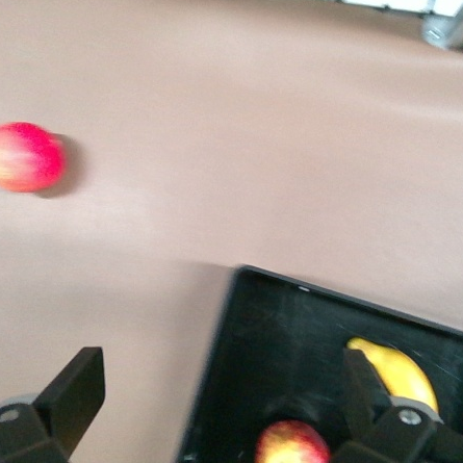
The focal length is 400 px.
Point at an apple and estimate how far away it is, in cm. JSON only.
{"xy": [289, 441], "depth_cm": 37.0}
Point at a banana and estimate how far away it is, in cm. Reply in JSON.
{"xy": [403, 377], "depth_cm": 38.9}
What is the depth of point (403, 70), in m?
0.45
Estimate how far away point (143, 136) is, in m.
0.46
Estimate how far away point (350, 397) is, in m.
0.14
